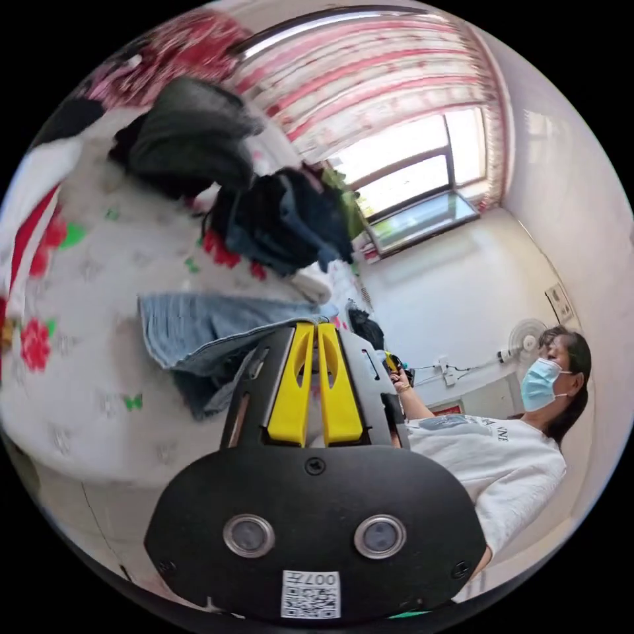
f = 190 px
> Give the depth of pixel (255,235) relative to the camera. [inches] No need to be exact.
Approx. 21 inches.
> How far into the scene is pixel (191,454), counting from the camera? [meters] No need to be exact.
Approx. 0.24 meters.
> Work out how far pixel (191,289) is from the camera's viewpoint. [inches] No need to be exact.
Approx. 17 inches.
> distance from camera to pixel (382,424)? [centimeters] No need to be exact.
Approx. 6 centimeters.
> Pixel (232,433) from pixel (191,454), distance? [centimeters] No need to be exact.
Approx. 34 centimeters.
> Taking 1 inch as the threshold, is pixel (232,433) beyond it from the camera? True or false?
True.
